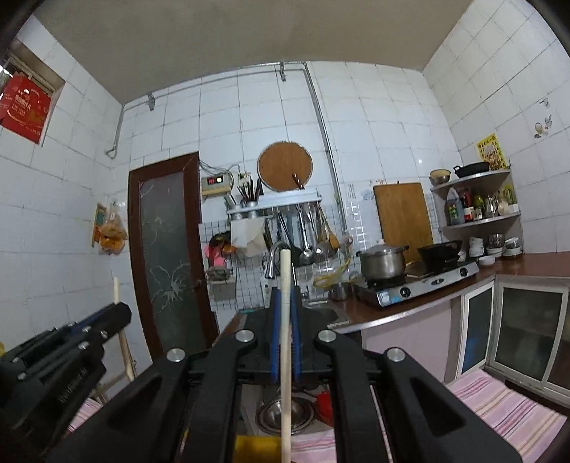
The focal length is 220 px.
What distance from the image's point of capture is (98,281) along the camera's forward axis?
120.9 cm

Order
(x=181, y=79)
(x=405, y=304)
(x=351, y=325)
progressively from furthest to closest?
(x=181, y=79) → (x=405, y=304) → (x=351, y=325)

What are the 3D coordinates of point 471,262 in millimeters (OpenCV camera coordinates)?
(1097, 175, 968)

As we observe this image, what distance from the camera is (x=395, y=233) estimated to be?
1410 mm

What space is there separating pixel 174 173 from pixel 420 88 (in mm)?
2425

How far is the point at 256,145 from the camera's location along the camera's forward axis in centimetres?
149.3

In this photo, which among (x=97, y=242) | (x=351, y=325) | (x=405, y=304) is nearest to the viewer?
(x=351, y=325)

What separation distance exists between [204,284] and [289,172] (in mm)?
944

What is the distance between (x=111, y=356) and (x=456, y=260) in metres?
2.445

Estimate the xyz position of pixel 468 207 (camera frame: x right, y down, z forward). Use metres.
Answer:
(1.378, -0.188, 1.259)

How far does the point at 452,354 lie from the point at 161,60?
282.8 centimetres

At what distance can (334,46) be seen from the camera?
54.48 inches

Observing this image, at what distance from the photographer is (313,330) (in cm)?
8.3

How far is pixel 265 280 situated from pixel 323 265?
14.63 inches

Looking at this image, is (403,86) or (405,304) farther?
(403,86)

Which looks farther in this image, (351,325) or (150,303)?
(150,303)

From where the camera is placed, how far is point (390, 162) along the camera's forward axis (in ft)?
4.927

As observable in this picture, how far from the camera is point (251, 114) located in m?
1.523

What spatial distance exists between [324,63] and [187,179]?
157.4 cm

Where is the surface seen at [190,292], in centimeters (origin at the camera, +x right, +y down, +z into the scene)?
(-65.5, 41.7, 140.8)

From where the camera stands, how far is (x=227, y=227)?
4.669 feet

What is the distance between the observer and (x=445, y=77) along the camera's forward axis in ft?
4.403
